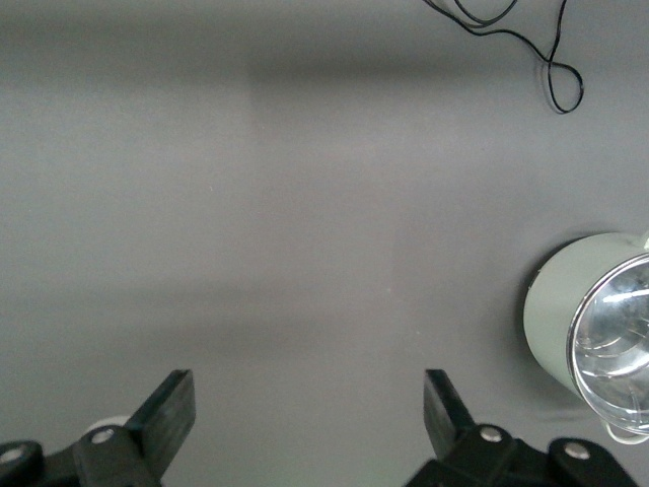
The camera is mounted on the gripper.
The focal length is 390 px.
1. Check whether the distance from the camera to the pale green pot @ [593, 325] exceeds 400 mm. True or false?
true
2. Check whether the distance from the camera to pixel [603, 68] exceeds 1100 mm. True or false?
false
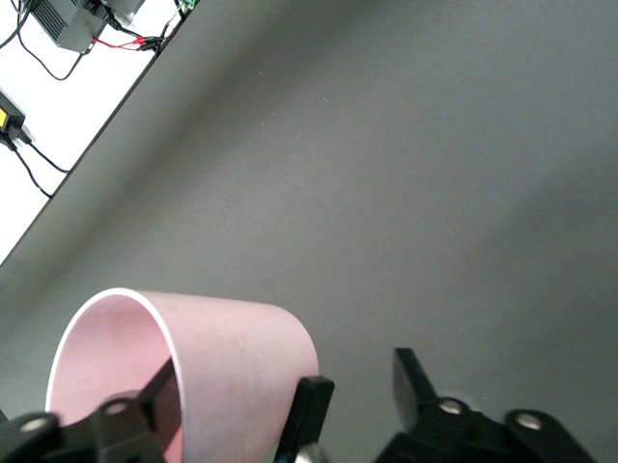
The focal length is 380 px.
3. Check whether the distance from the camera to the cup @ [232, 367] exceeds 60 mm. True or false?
true
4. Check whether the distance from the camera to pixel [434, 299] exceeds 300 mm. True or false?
true
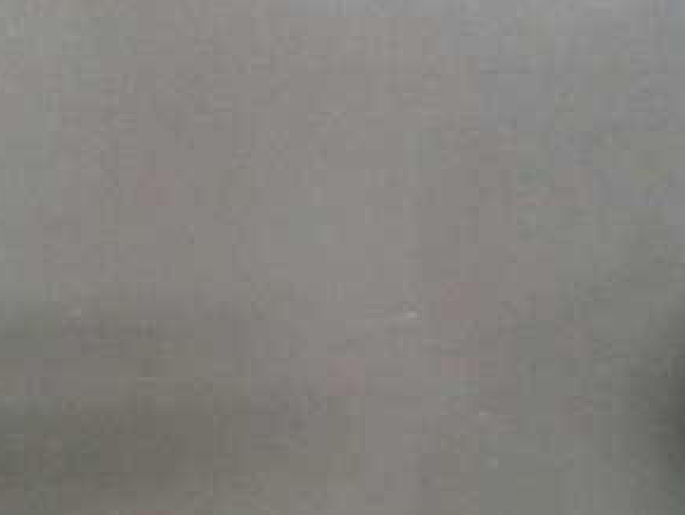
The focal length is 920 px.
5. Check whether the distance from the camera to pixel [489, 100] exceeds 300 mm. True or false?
true
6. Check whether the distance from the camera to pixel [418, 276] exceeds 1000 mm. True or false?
false
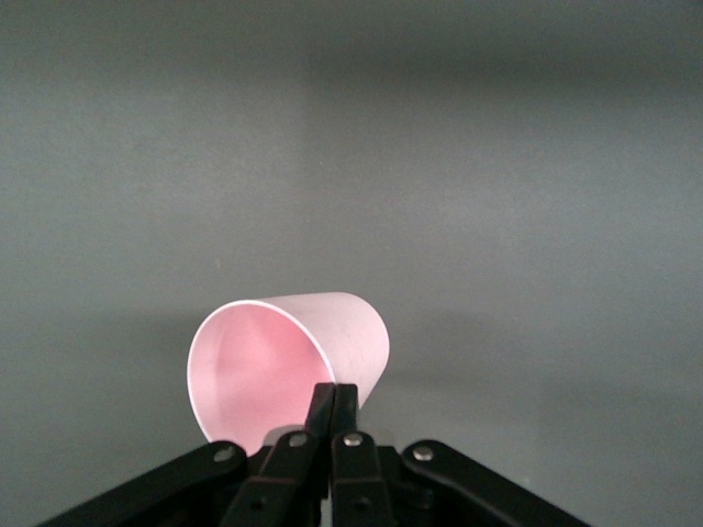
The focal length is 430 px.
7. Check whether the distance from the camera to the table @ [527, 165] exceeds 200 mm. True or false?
true
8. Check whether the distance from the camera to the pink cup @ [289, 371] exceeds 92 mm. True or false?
true
